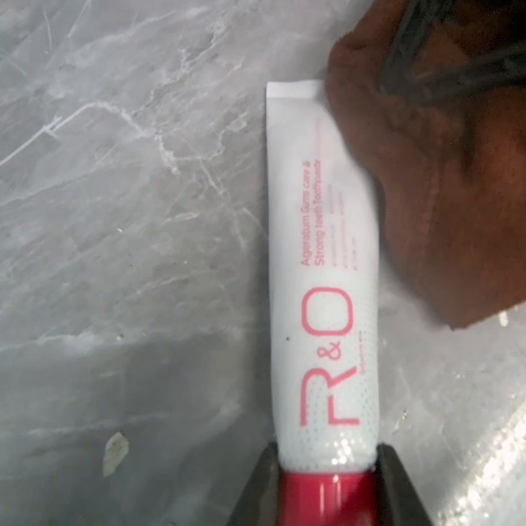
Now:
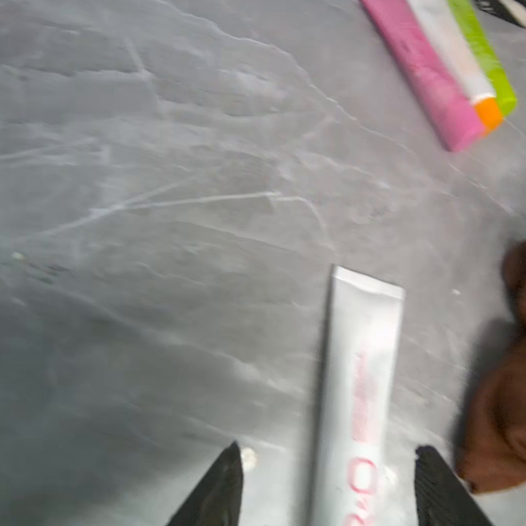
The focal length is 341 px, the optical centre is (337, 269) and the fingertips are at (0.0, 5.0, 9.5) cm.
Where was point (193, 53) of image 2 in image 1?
out of view
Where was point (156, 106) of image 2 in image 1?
out of view
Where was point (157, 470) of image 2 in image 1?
[12, 508]
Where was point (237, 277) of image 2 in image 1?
[37, 243]
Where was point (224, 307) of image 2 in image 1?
[33, 284]
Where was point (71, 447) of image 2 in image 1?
out of view
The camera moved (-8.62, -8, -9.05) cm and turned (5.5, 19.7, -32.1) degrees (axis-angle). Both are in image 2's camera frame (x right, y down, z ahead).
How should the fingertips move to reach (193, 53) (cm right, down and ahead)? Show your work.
Match in image 1: out of view, so can't triangulate
Estimated depth ~ 21.0 cm
Right of the camera ~ -8.9 cm
Down from the camera ~ -12.6 cm
Offset = (right, down, depth) - fingertips = (-8.9, -12.6, 21.0) - (0.0, 5.0, 9.5) = (-8.9, -17.6, 11.5) cm
Between the fingers? no
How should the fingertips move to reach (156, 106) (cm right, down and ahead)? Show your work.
Match in image 1: out of view, so can't triangulate
Estimated depth ~ 19.2 cm
Right of the camera ~ -10.2 cm
Down from the camera ~ -8.6 cm
Offset = (right, down, depth) - fingertips = (-10.2, -8.6, 19.2) - (0.0, 5.0, 9.5) = (-10.2, -13.6, 9.7) cm
Between the fingers? no
